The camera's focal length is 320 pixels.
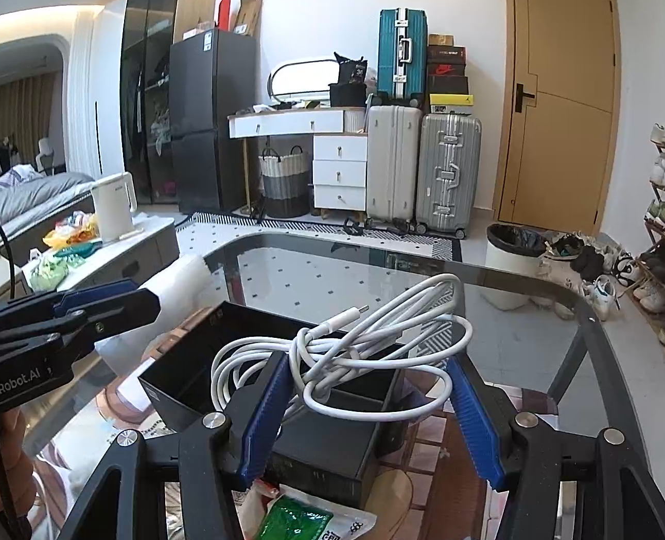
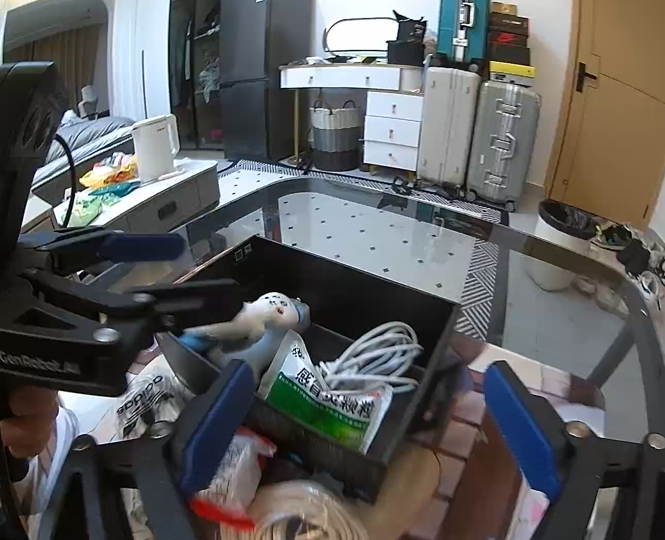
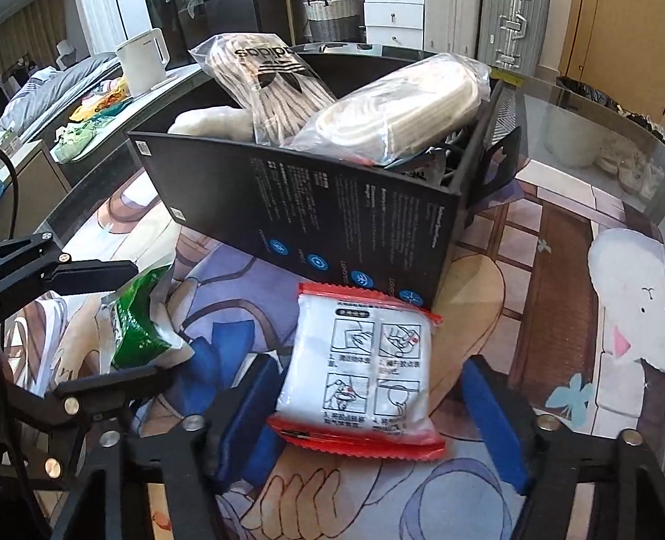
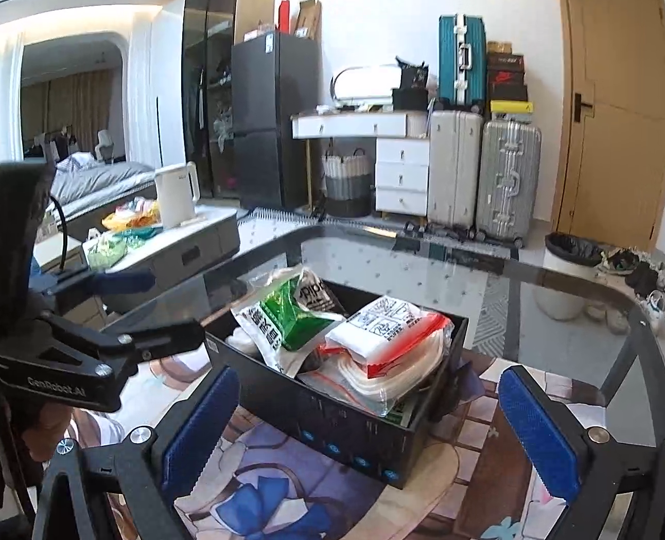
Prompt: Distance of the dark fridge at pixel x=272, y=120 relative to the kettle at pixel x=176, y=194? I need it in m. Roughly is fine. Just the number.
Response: 1.6

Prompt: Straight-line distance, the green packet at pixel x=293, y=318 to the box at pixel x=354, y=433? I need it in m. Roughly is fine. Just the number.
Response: 0.1

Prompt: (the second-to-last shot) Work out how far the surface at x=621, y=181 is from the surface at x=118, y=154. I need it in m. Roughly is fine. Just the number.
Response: 0.6

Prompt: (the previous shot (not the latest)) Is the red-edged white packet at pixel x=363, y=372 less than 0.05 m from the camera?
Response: No.

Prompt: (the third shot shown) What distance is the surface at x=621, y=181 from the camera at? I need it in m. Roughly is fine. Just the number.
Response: 0.2

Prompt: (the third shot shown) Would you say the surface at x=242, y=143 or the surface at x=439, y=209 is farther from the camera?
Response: surface at x=242, y=143

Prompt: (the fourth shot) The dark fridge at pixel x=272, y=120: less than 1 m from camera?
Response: No.

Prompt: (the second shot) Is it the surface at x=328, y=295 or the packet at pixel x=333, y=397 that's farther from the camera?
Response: surface at x=328, y=295

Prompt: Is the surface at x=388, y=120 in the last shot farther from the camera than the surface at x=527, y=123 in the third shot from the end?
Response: Yes.

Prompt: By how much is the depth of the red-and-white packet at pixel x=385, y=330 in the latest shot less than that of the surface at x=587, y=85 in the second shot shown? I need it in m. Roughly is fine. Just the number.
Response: 1.3

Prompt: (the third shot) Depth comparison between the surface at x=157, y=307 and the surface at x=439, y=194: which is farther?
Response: surface at x=157, y=307

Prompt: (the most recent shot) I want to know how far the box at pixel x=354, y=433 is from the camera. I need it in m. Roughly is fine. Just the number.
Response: 0.2

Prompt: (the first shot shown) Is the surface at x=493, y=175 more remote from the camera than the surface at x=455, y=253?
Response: Yes.

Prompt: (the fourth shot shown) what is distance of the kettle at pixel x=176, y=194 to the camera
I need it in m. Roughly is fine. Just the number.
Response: 1.2

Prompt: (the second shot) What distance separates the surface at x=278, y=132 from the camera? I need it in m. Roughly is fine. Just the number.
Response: 2.5

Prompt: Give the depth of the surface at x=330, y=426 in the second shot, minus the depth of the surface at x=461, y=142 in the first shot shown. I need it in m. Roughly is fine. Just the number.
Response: -1.6

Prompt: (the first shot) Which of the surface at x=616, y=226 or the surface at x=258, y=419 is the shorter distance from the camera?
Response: surface at x=258, y=419

